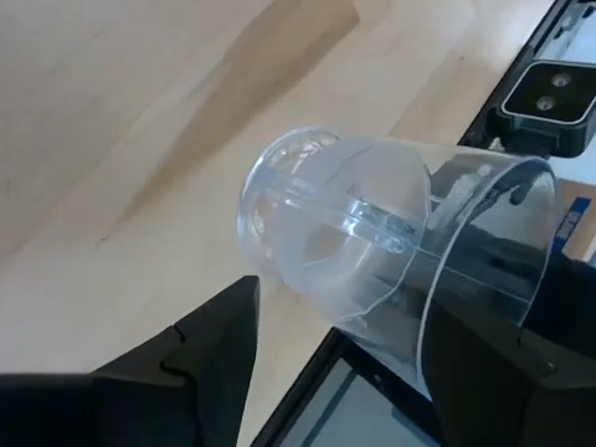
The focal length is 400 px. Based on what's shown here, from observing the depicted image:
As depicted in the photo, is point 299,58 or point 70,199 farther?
point 299,58

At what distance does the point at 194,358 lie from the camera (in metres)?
0.06

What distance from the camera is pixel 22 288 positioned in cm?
11.1

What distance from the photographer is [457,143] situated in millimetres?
233

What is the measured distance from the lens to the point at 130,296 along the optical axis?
13.2 centimetres

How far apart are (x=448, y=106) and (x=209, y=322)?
0.19 meters

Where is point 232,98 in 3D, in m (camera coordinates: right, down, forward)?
(-0.022, -0.042, 0.136)

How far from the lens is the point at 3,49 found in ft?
0.31

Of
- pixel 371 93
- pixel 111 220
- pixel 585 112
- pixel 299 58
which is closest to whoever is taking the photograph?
pixel 111 220

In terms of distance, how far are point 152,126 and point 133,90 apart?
11 mm

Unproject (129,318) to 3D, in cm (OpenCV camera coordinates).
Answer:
(-5.6, 3.2, 13.4)

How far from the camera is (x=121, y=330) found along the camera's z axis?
13.3 cm

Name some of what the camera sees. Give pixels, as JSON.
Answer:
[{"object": "glass", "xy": [394, 237]}]

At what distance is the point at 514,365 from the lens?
61 mm

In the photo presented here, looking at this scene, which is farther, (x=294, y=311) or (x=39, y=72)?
(x=294, y=311)

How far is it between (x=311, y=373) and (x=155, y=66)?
0.16 metres

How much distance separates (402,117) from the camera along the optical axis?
7.65 inches

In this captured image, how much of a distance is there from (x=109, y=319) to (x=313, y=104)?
4.18 inches
